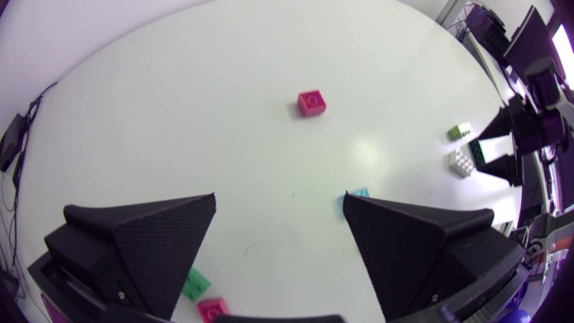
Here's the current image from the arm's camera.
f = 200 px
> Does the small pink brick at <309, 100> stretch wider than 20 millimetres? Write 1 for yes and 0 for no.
1
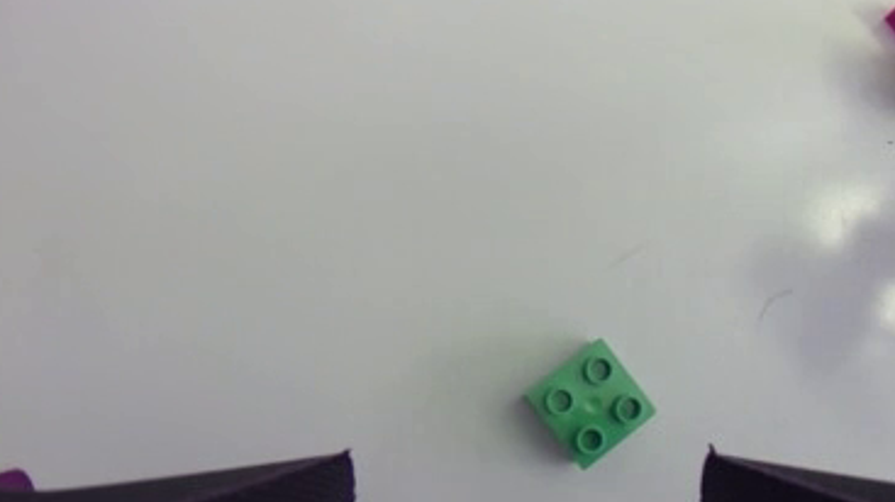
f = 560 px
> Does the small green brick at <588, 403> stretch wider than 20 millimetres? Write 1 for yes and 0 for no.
1
